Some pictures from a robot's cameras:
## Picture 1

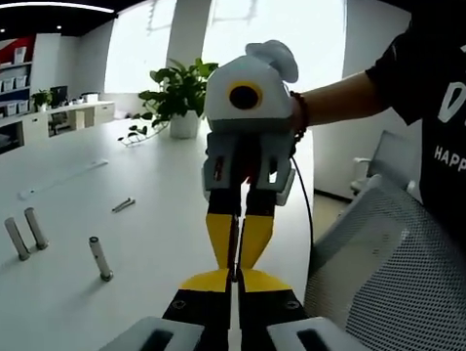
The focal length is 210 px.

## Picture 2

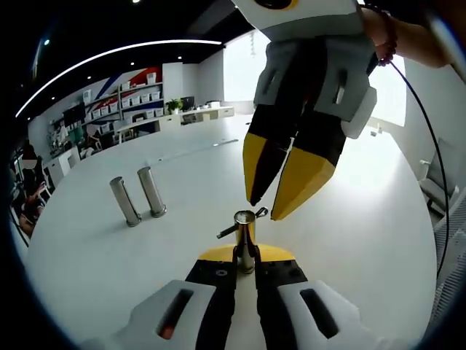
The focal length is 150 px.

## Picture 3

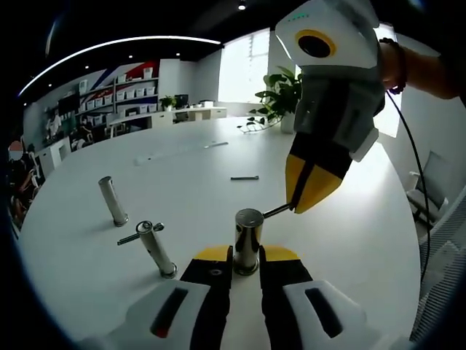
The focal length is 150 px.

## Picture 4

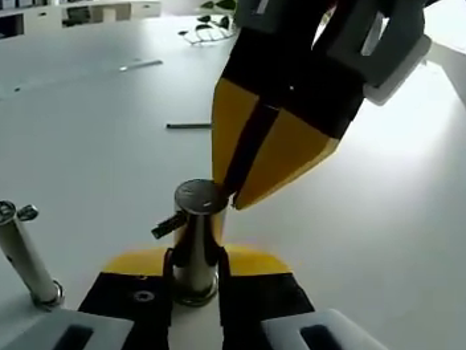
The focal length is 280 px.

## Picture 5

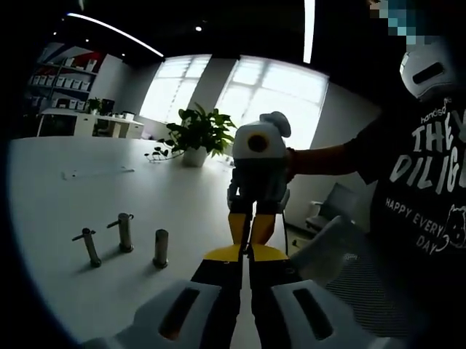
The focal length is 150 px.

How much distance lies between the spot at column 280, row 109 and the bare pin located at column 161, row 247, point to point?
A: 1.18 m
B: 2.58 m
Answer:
B
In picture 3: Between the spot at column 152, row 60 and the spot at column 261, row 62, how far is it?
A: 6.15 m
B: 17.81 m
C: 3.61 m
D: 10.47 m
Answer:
C
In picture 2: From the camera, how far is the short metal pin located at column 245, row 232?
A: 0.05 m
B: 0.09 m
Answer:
B
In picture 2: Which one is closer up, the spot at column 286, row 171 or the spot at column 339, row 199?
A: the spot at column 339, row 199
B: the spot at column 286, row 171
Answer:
B
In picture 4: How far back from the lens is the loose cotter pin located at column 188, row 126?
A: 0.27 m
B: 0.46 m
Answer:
A
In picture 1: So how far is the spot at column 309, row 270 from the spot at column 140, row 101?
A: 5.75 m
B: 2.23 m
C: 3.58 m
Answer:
C
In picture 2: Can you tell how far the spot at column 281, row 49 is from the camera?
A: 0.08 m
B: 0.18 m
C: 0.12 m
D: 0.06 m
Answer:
A
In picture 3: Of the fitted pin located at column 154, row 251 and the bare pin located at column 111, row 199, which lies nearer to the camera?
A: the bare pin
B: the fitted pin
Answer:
B
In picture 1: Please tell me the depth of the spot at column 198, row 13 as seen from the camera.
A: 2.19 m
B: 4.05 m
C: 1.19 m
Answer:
A
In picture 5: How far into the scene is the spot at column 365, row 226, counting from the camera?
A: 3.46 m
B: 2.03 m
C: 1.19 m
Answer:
B
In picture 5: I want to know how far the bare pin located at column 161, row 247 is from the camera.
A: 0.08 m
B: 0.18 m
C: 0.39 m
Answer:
B
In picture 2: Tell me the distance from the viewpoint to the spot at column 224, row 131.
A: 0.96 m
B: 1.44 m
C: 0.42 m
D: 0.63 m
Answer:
D
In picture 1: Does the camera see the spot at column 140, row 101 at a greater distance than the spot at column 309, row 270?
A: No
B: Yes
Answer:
B
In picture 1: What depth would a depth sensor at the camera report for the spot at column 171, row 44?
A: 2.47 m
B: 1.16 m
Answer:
A
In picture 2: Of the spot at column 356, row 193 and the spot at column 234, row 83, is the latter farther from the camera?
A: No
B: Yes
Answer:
B
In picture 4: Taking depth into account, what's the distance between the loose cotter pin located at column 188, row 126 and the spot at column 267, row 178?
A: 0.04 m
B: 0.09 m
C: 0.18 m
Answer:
C
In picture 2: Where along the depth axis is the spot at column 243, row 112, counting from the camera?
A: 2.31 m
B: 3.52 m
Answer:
B
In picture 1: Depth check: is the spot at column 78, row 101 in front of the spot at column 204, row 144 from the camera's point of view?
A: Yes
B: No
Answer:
B
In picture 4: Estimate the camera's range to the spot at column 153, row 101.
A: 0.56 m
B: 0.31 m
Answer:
B
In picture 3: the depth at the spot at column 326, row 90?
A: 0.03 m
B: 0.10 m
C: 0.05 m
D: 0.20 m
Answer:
B
